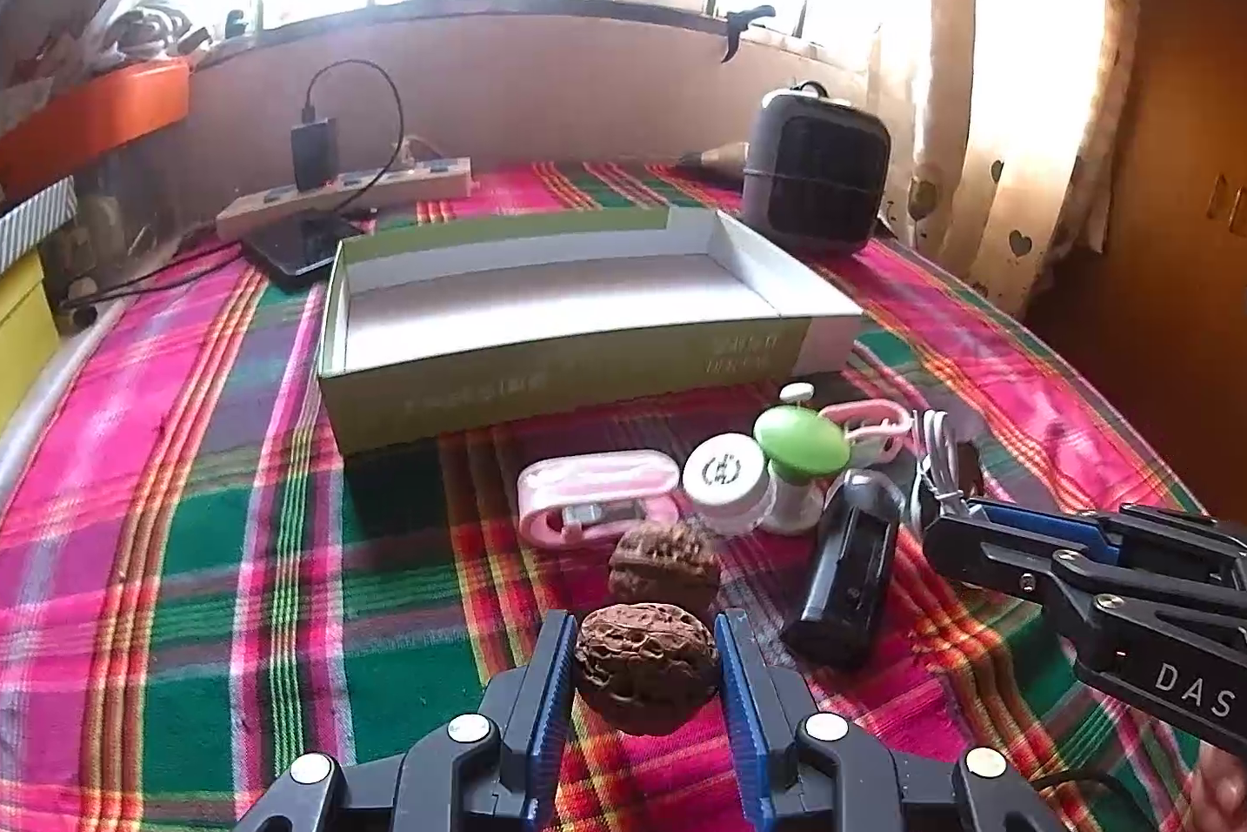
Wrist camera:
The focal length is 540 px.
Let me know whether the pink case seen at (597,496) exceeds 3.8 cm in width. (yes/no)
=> No
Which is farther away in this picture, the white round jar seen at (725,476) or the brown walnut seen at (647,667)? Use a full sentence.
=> Comparing the brown walnut seen at (647,667) and the white round jar seen at (725,476), the more distant object is the white round jar.
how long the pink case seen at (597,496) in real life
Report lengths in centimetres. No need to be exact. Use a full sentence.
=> Judging from the image, the pink case seen at (597,496) is about 5 cm long.
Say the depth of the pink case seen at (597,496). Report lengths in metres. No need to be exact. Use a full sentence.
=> Relative to the camera, the pink case seen at (597,496) sits at a depth of 0.15 m.
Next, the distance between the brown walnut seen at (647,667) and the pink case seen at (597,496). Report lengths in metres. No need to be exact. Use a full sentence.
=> From the brown walnut seen at (647,667) to the pink case seen at (597,496) it is 0.06 m.
